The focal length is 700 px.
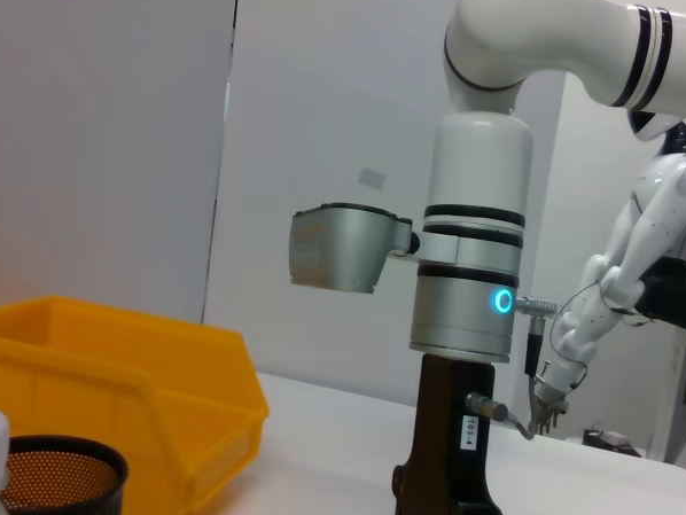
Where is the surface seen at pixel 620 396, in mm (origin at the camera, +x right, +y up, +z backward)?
(942, -473, -2399)

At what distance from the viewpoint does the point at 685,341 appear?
6.611ft

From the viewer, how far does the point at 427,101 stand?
81.2cm

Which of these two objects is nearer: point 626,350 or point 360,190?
point 360,190

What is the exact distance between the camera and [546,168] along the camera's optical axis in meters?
0.801

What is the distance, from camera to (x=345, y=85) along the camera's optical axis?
2.725 feet

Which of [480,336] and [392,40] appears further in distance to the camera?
[392,40]

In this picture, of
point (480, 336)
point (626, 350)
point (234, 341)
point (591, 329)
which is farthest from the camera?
point (626, 350)

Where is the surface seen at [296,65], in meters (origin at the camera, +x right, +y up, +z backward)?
(-0.056, 0.231, -0.841)

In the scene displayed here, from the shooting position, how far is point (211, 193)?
2.865 ft

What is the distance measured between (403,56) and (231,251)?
31.8 cm

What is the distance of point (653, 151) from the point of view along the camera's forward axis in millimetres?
2420

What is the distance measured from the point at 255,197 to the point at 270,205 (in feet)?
0.071

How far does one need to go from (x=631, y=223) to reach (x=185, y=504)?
185.6 cm

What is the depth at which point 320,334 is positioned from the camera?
2.846ft

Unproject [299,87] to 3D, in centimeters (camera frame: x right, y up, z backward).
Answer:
(-5.2, 20.5, -84.3)

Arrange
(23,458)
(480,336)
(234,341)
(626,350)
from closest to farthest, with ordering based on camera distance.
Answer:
(23,458), (480,336), (234,341), (626,350)

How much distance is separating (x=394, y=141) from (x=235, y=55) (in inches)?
8.76

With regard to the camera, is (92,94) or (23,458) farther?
(92,94)

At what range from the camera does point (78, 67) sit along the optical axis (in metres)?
0.605

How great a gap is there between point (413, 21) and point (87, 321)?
1.600 ft

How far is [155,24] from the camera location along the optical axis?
2.307 feet

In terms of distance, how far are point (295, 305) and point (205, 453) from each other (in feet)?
1.323
